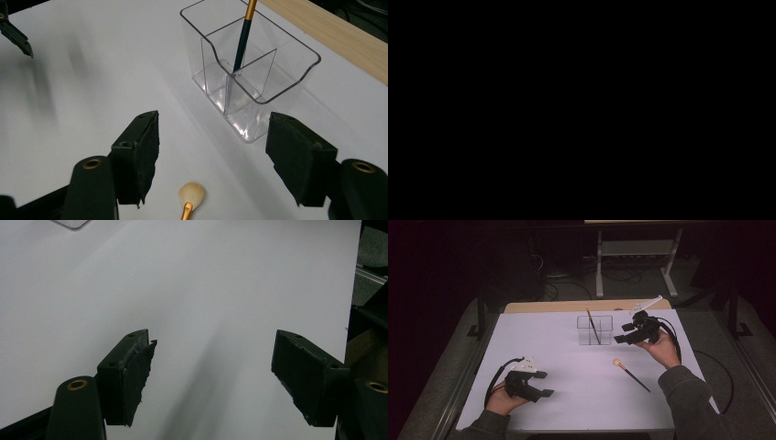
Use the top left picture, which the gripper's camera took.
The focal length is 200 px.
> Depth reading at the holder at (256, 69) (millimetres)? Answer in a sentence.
Its depth is about 195 mm.
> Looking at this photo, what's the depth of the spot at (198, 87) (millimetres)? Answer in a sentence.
The camera is 277 mm from the spot at (198, 87).
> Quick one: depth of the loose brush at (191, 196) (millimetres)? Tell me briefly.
Estimated at 202 mm.
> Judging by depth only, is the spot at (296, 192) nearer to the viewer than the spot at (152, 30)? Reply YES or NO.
YES
